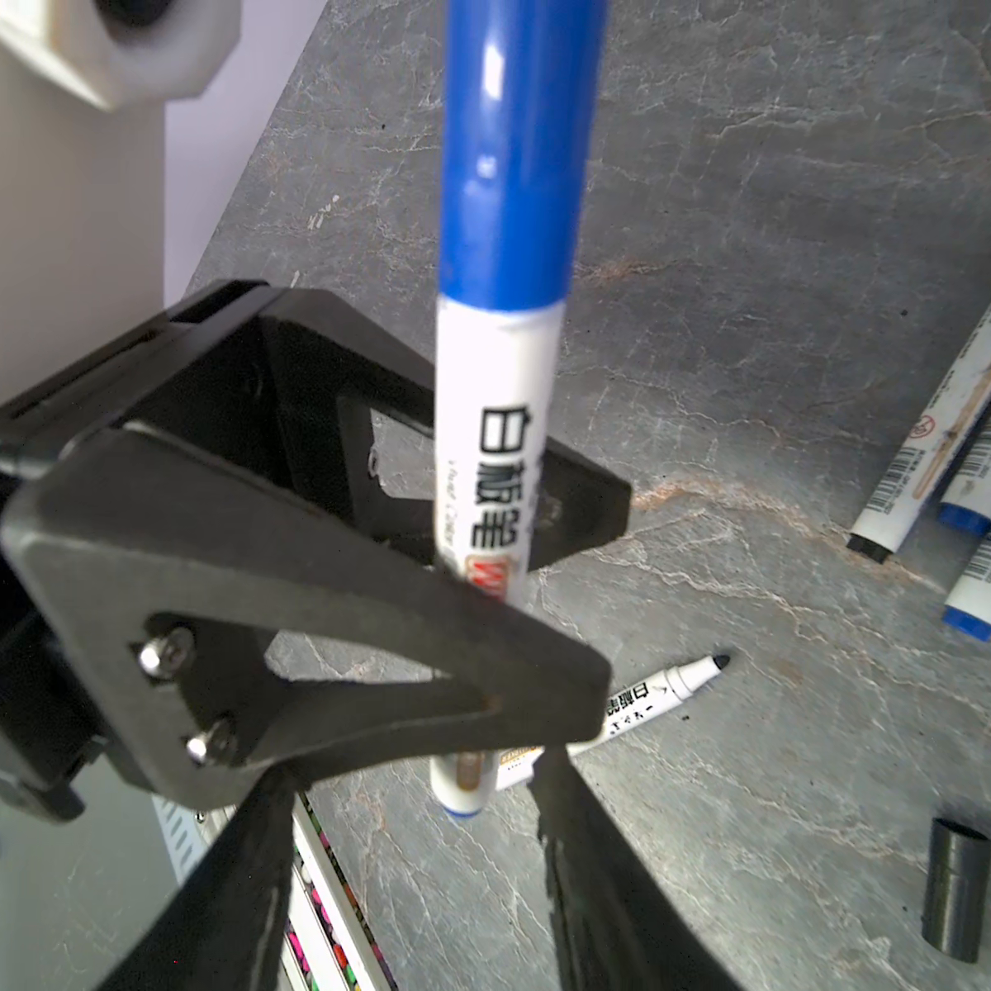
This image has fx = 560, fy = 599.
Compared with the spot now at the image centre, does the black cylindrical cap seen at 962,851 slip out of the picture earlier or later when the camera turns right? later
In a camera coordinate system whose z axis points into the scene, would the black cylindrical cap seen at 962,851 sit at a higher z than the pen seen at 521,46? yes
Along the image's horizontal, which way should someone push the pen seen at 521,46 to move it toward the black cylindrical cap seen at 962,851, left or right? right
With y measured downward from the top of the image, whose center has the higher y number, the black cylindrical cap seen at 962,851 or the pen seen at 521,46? the black cylindrical cap
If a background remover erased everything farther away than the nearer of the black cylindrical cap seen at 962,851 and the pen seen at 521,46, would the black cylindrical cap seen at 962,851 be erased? yes
